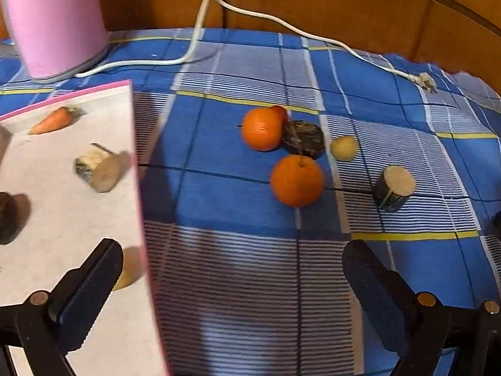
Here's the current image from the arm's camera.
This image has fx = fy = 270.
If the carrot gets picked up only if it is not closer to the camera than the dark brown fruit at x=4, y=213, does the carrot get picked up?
Yes.
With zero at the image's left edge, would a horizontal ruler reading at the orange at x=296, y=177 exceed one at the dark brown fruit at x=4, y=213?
Yes.
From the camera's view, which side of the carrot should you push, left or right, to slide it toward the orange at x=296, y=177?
Left.
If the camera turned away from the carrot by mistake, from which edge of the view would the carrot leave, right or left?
Left.
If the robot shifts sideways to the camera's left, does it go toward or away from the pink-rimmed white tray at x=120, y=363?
Toward.
